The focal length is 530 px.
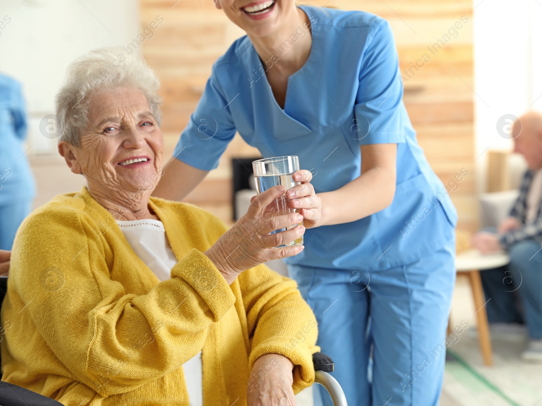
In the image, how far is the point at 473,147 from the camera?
3933 millimetres

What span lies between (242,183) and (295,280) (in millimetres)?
2584

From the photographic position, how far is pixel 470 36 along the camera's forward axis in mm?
3872

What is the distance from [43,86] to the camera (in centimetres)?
358

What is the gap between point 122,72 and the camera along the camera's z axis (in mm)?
1166

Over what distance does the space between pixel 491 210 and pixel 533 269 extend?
2.37 feet

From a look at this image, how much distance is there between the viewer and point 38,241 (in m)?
1.00

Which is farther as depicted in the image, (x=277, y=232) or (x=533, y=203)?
(x=533, y=203)

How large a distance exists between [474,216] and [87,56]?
11.5 ft

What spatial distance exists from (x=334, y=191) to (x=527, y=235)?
217 cm

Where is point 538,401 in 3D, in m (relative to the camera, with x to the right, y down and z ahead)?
(1.14, 0.85, 2.23)

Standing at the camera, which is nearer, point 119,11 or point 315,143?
point 315,143

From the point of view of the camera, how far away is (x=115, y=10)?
3655 millimetres

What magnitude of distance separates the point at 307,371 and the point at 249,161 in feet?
9.64

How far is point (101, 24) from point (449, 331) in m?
2.99

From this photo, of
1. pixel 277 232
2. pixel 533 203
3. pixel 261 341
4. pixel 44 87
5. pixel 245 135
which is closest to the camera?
pixel 277 232

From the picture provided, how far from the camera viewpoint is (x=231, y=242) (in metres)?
0.92

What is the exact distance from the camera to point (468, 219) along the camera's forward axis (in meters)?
4.03

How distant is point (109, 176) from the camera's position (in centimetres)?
114

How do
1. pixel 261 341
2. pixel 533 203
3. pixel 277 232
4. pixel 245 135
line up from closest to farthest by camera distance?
pixel 277 232 → pixel 261 341 → pixel 245 135 → pixel 533 203

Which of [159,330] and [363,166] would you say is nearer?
[159,330]

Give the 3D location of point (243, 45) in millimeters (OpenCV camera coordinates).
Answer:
(-68, -391, 1311)

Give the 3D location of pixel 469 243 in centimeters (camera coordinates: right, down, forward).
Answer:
(121, 25, 320)
